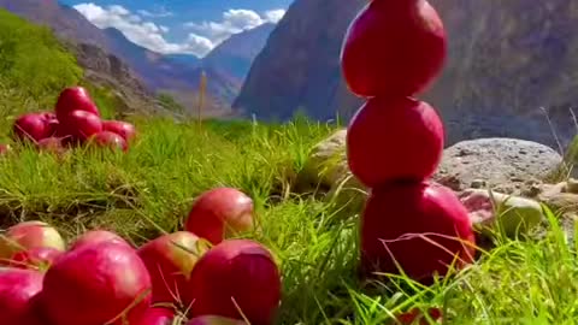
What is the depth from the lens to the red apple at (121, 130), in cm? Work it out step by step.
Edges: (102, 121), (134, 136)
Physical size parallel to the image plane ≈ 7.8 cm
Size in pixels = √((134 - 102)² + (136 - 121)²) = 35 px
Focal length ≈ 810 px
Distance = focal length · physical size / size in pixels = 810 · 7.8 / 35 = 180.5 cm
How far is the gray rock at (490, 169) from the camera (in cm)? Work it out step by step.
Edges: (440, 161), (557, 169)
Physical size parallel to the image plane ≈ 16.9 cm
Size in pixels = √((557 - 440)² + (169 - 161)²) = 117 px
Distance = focal length · physical size / size in pixels = 810 · 16.9 / 117 = 117.0 cm
